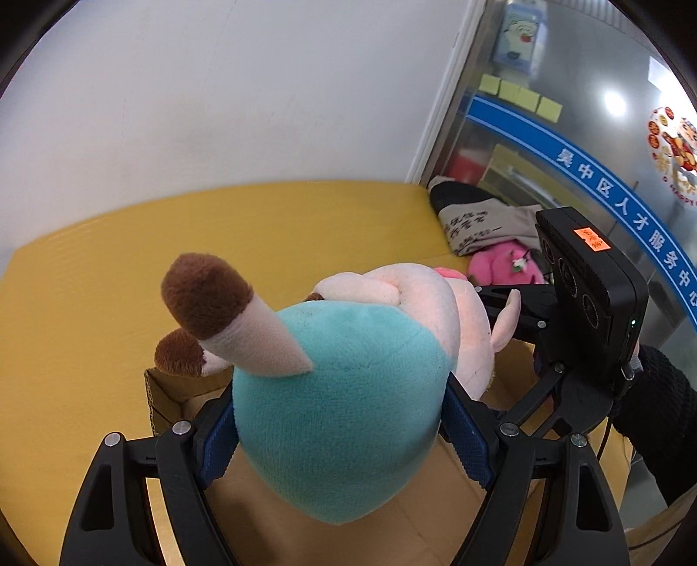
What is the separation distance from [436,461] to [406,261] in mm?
371

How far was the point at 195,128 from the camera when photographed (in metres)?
0.41

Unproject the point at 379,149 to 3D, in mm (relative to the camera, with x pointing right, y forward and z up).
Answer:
(105, 741, 468)

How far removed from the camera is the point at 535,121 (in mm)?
546

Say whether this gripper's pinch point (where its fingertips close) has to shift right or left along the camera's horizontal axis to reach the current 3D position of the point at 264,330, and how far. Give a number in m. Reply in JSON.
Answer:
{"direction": "left", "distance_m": 0.021}

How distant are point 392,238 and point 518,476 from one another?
0.54m

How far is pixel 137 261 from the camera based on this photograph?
32.8cm

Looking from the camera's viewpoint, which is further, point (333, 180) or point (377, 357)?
point (333, 180)

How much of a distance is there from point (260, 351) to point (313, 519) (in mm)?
206

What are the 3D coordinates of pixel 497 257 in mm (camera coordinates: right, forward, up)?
(339, 524, 92)

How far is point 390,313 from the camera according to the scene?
96mm

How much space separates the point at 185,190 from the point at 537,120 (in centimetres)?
103.3

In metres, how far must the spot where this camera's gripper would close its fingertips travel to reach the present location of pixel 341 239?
0.40

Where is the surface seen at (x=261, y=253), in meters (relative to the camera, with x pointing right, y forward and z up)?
(-0.139, 0.417, 0.075)

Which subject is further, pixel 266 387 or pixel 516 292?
pixel 516 292

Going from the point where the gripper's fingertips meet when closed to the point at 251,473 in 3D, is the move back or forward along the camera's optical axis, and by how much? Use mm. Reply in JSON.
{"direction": "forward", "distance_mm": 60}

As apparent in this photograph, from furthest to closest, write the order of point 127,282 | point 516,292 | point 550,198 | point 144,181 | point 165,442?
point 550,198 → point 144,181 → point 127,282 → point 516,292 → point 165,442

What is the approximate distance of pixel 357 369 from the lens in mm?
82

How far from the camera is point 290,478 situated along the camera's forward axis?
0.269 feet

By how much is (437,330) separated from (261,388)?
0.07 meters

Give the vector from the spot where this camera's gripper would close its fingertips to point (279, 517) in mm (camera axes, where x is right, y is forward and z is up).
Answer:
(-56, 36, -152)

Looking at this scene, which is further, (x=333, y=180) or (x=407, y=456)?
(x=333, y=180)

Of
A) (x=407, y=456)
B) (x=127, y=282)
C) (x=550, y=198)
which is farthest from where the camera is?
(x=550, y=198)

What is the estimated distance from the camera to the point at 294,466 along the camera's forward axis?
0.264 feet

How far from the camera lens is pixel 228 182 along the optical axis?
0.56 metres

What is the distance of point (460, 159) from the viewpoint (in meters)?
0.84

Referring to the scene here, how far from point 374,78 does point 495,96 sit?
0.46m
